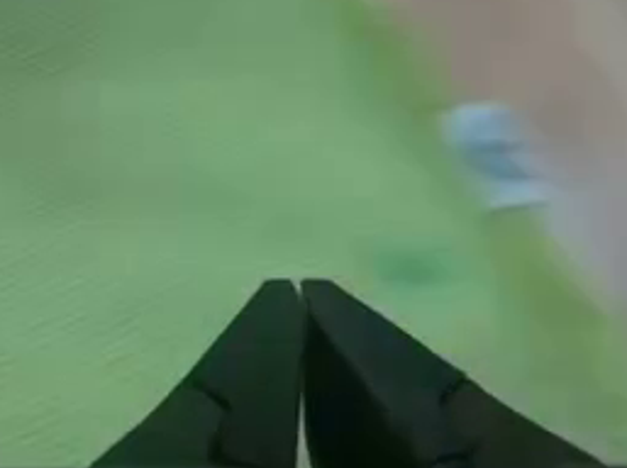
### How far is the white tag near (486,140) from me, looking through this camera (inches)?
The depth is 6.3in.

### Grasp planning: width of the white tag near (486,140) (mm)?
roughly 12mm

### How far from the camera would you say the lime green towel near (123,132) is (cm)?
Close to 17.2cm.

